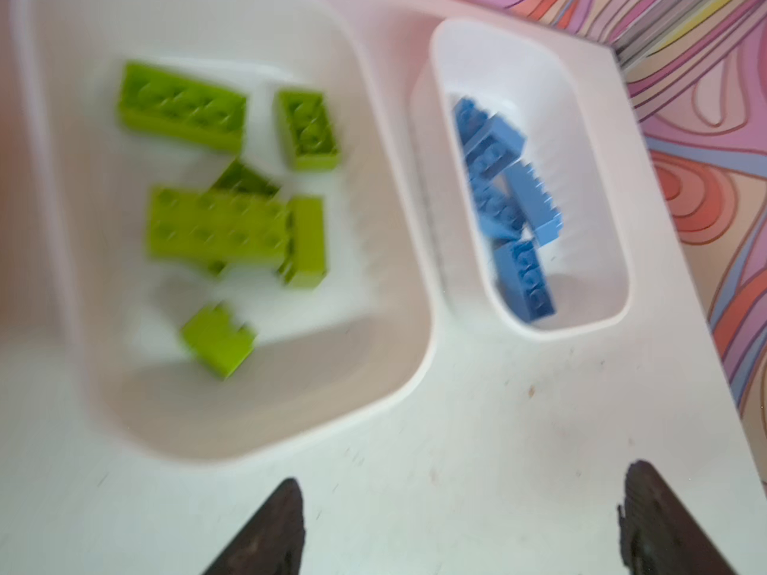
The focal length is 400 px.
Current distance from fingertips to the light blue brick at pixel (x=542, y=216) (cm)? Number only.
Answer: 26.3
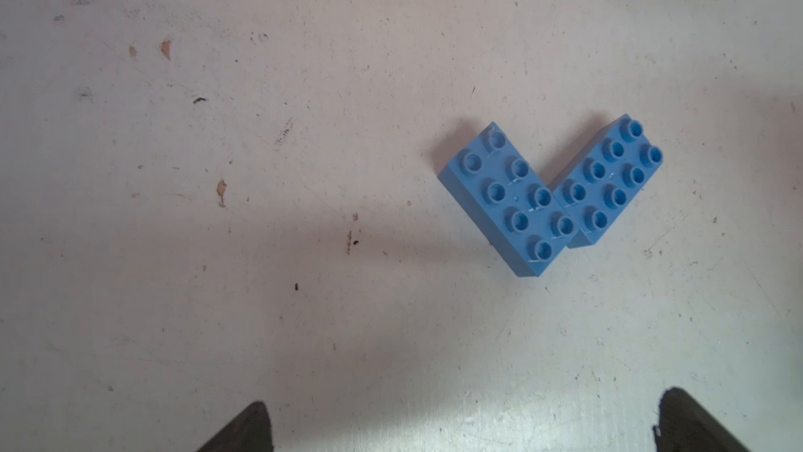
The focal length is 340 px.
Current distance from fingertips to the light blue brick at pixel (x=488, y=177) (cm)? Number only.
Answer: 9.8
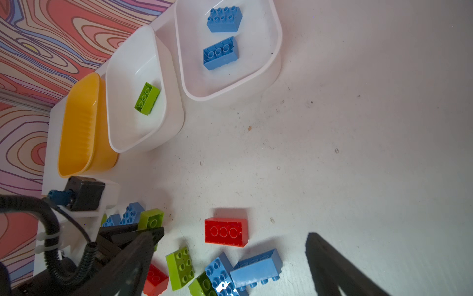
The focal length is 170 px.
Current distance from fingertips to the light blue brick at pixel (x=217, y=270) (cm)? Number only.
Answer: 19.1
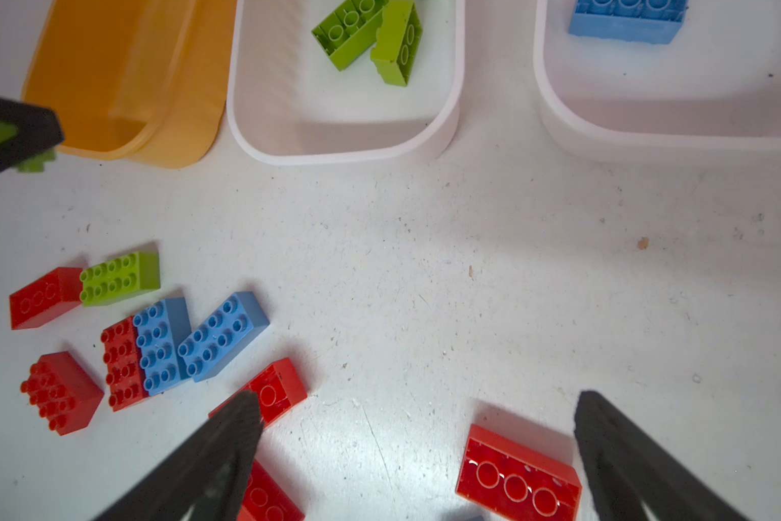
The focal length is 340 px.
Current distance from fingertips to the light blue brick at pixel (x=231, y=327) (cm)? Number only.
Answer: 21.1
